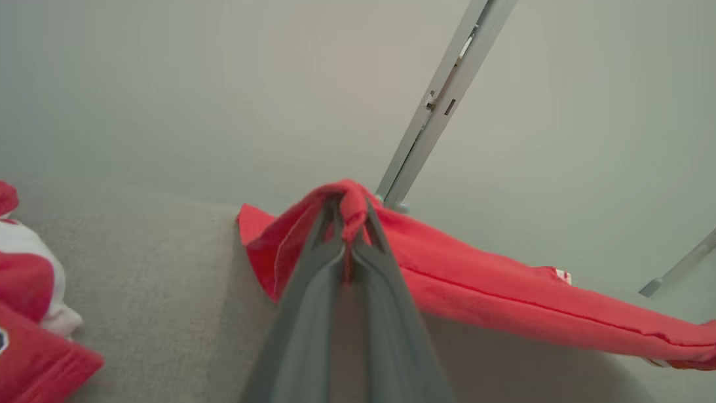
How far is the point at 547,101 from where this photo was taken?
65.6cm

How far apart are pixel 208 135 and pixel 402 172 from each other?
0.403 m

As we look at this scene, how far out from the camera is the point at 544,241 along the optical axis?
874 millimetres

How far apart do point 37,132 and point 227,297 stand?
59.1 centimetres

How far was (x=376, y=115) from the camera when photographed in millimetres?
619

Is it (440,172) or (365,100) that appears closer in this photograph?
(365,100)

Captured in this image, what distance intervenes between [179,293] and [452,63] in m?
0.570

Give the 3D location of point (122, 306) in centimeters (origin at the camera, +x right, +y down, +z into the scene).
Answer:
(-16.4, 7.4, 21.1)

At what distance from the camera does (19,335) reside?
0.127 metres

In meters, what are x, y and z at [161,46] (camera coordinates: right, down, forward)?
(-0.322, -0.255, 0.486)

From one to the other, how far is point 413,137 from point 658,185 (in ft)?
2.153

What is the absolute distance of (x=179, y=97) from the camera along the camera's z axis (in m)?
0.537

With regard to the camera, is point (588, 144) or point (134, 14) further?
point (588, 144)

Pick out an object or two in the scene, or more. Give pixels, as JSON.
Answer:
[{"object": "garment", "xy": [506, 289]}]

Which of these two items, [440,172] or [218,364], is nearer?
[218,364]

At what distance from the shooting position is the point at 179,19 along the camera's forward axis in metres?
0.470

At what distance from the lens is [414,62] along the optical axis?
57.3cm

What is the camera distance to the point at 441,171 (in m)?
0.717
